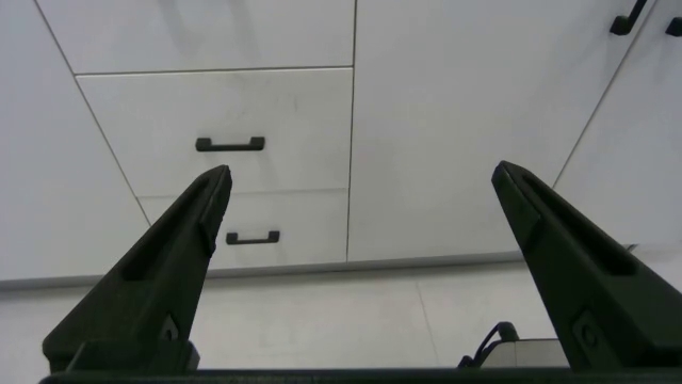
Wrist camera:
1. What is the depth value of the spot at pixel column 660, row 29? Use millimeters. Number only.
474
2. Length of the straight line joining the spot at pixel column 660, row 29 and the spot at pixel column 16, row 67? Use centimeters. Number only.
85.9
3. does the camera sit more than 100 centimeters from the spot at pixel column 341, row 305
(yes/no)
No.
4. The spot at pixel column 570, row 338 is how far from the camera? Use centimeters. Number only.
8.6
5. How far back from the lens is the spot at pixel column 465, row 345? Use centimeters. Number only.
72.5
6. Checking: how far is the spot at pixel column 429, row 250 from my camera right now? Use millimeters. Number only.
745
